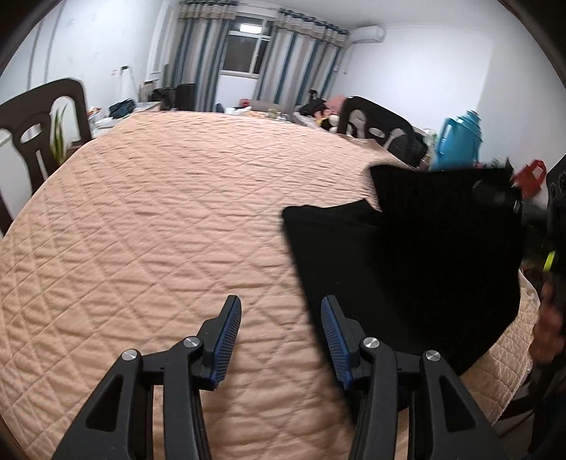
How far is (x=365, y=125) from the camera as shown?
0.708 metres

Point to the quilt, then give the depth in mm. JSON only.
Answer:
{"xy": [159, 219], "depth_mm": 179}

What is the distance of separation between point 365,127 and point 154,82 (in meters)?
3.541

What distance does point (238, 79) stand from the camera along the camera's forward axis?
310.8cm

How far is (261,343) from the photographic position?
0.406 feet

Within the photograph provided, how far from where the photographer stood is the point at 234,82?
10.329 feet

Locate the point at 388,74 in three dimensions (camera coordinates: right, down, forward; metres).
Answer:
(1.578, -2.461, 2.148)

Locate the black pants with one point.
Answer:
[407, 269]

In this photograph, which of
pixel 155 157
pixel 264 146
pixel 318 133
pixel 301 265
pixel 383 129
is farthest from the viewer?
pixel 383 129

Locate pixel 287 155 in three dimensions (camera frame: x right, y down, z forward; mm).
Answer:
(14, -163, 376)

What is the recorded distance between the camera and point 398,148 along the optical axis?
0.804 m

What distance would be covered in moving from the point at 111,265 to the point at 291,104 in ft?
14.584

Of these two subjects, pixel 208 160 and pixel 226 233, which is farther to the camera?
pixel 208 160

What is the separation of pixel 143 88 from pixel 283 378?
351.7 centimetres

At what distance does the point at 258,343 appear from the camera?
0.123 metres

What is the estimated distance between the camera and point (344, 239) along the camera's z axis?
206 millimetres

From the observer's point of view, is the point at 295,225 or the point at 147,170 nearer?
the point at 295,225

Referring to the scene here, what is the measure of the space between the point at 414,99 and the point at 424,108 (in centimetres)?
22.8

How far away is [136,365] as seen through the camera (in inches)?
2.26
